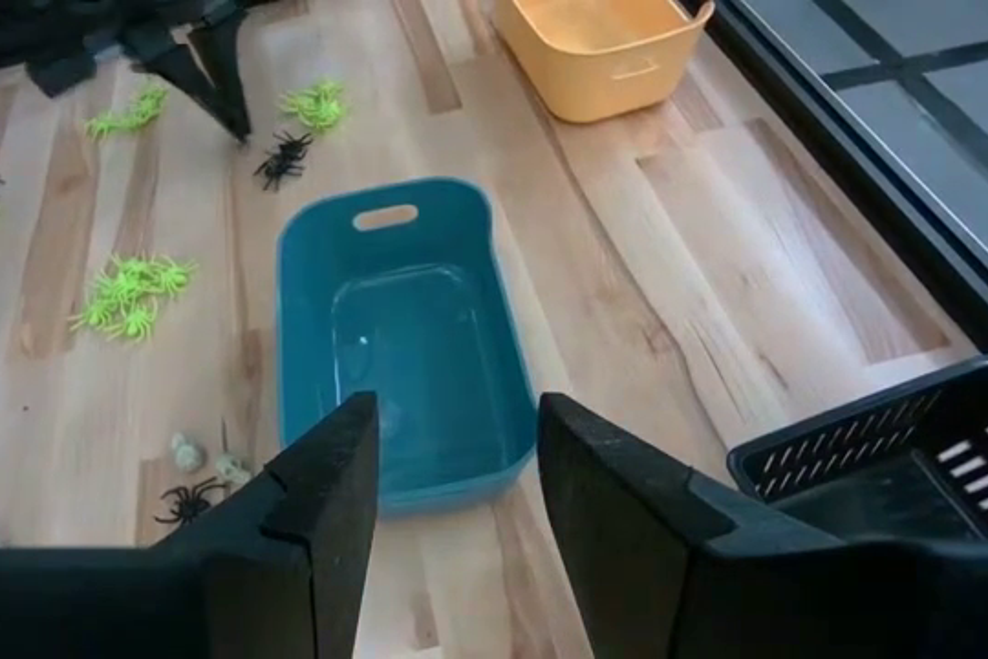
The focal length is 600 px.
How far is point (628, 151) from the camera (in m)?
0.369
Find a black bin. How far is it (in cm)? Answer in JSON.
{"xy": [884, 467], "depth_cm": 24.5}
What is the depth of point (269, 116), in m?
0.434
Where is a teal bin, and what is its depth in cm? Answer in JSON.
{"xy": [396, 330], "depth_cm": 31.5}
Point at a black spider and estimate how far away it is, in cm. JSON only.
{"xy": [193, 495], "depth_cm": 28.3}
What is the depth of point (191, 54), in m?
0.366
